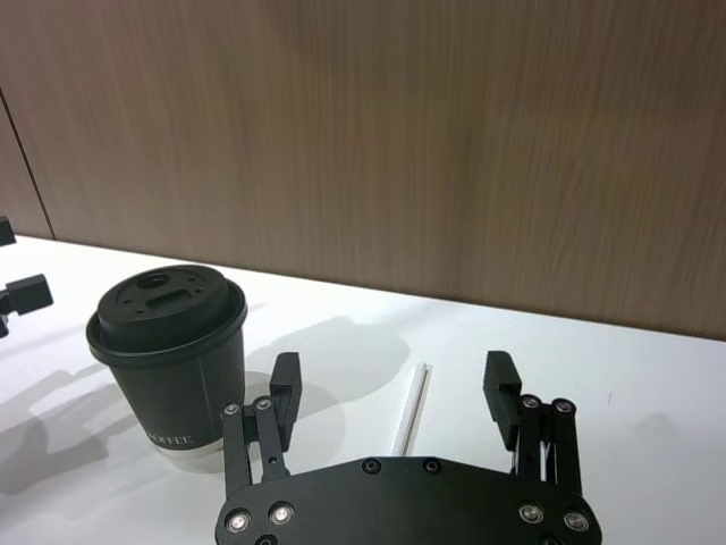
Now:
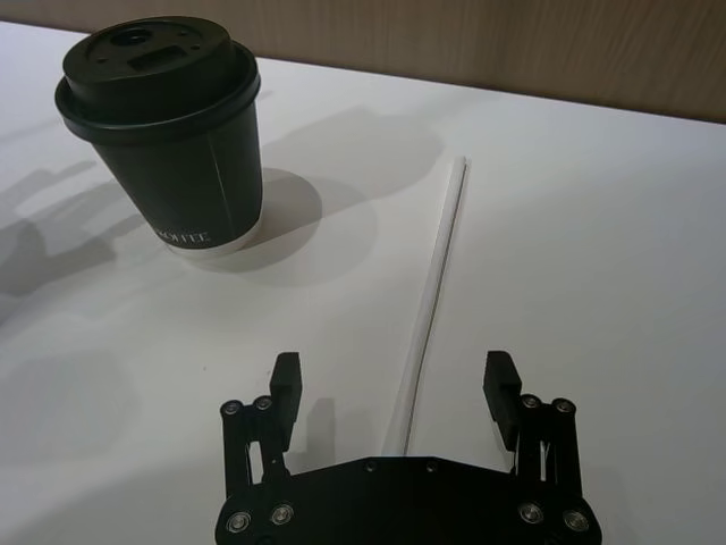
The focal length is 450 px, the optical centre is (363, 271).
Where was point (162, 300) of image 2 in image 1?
[142, 500]
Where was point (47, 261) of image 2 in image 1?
[44, 459]
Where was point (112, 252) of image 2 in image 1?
[105, 451]
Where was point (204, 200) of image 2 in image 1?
[192, 408]
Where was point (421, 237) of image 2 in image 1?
[383, 439]
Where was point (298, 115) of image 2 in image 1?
[287, 323]
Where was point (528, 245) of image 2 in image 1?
[478, 447]
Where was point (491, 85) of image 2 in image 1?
[453, 297]
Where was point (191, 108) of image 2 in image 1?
[188, 339]
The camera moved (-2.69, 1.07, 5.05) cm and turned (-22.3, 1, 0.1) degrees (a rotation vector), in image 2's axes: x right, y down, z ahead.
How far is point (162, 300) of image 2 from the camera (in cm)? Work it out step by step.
Same point in image 1: (142, 500)
Lens distortion: small
Corrected for the turn = (142, 500) rotated by (22.3, -1, -0.1) degrees = (157, 309)
Parallax in y = 309 − 300 = 9 px, too small to triangulate
Depth by eye ≈ 24.9 cm
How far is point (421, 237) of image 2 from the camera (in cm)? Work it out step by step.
Same point in image 1: (383, 439)
Lens distortion: small
Corrected for the turn = (383, 439) rotated by (22.3, -1, -0.1) degrees = (374, 257)
Parallax in x = 374 − 421 = -47 px
Pixels from centre = 374 − 363 = 11 px
Depth = (focal length × move right − pixels from centre × move ahead) ÷ parallax = (450 × (-2.69) − 11 × 5.05) ÷ (-47) = (-1210.5 − 55.55) ÷ (-47) = -1266.05 ÷ (-47) = 26.9 cm
